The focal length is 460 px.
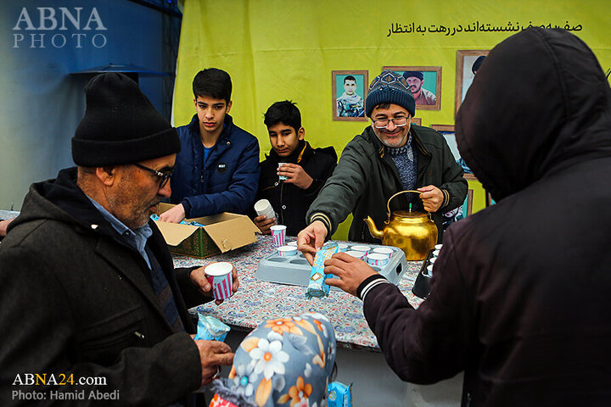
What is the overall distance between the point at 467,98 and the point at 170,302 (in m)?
1.23

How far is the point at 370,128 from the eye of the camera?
326 cm

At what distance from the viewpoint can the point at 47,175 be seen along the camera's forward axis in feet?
15.3

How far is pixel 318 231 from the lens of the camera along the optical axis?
7.72 feet

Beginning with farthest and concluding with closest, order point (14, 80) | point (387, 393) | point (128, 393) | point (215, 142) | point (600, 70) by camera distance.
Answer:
point (14, 80)
point (215, 142)
point (387, 393)
point (128, 393)
point (600, 70)

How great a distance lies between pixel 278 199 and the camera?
3855 mm

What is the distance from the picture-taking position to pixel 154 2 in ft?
16.1

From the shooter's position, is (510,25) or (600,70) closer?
(600,70)

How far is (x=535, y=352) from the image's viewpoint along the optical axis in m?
0.97

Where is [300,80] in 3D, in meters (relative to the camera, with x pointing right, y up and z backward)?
(-0.05, 1.23, -4.54)

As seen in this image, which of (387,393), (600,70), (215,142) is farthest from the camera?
(215,142)

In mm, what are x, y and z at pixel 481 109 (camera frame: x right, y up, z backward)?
(402, 214, -1040)

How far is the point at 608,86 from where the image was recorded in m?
0.99

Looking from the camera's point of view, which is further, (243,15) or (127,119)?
(243,15)

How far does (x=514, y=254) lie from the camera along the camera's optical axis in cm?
96

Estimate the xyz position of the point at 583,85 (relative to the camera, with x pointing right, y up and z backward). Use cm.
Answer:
(59, 25, -97)

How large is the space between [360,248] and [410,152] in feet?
3.19

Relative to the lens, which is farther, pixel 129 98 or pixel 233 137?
pixel 233 137

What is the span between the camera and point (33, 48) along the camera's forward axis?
14.3 ft

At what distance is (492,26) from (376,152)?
5.83 ft

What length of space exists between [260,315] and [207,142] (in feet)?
6.10

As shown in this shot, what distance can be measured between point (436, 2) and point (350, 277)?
10.7 feet

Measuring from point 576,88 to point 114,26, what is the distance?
470 cm
